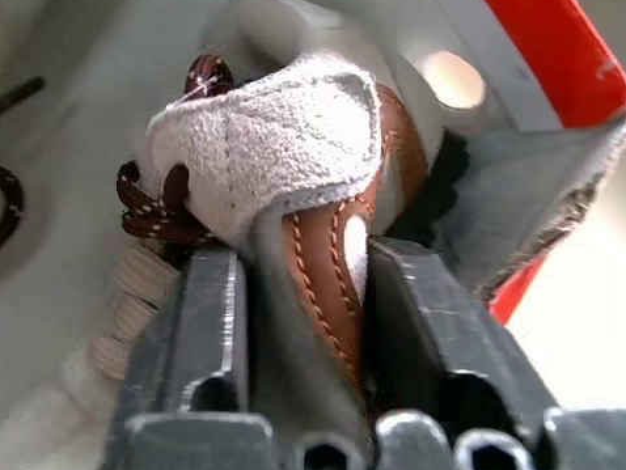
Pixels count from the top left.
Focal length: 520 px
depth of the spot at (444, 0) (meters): 0.118
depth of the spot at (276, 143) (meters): 0.078
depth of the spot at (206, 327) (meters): 0.068
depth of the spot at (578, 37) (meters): 0.105
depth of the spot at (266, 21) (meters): 0.107
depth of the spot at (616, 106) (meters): 0.106
